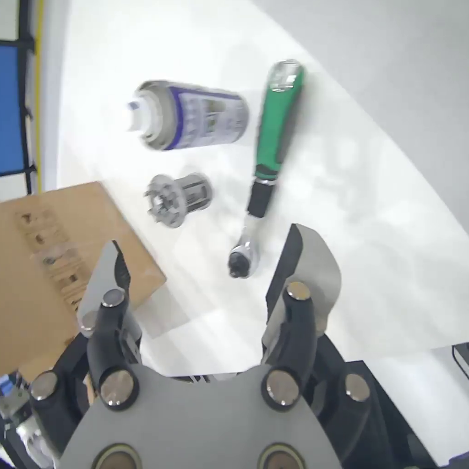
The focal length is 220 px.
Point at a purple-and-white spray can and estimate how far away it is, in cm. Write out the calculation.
Position in the image: (194, 118)
Edge pixels: (188, 84), (188, 148)
Apparent size = 148 − 84 = 64 px
Physical size ≈ 4.4 cm
Distance = focal length × physical size / apparent size = 220 × 4.4 / 64 = 15.1 cm
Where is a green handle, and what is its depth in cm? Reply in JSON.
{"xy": [275, 118], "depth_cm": 17.0}
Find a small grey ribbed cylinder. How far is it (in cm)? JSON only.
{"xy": [178, 205], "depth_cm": 22.6}
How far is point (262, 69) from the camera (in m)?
0.183
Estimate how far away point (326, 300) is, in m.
0.085
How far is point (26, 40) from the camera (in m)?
1.581
